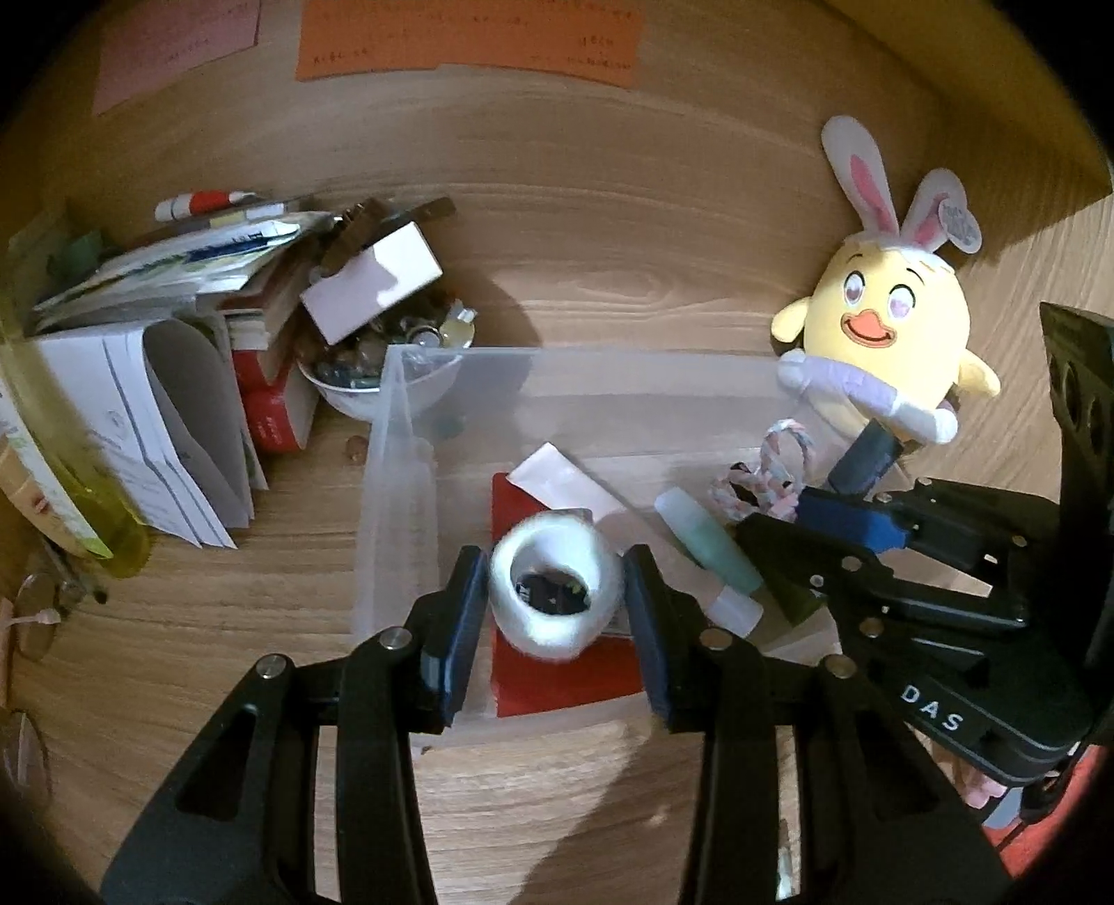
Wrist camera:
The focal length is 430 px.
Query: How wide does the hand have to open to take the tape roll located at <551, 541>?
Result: 40mm.
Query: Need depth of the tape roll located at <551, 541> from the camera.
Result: 121mm.
